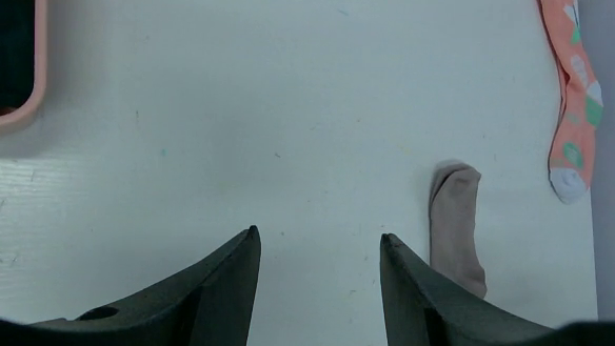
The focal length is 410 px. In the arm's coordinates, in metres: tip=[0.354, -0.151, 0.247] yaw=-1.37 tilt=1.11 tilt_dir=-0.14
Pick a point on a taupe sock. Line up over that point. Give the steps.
Taupe sock: pixel (455, 226)
Where the gripper would land: (172, 241)
Error right in the picture ≈ 0.332 m
Error up in the picture ≈ 0.023 m
Picture right, in the arm's axes = (cos(yaw), sin(yaw)) = (cos(-1.37), sin(-1.37)) = (0.199, -0.980)
Picture up, in the arm's axes = (-sin(yaw), cos(yaw)) = (0.980, 0.199)
Move = error right * picture right + error up * picture up = 0.332 * (0.199, -0.980) + 0.023 * (0.980, 0.199) = (0.089, -0.321) m
New position = tip + move = (0.354, -0.151) + (0.089, -0.321) = (0.443, -0.472) m
Distance to move = sqrt(0.089^2 + (-0.321)^2) = 0.333 m
Already lined up (within 0.02 m)? 0.333 >= 0.02, so no
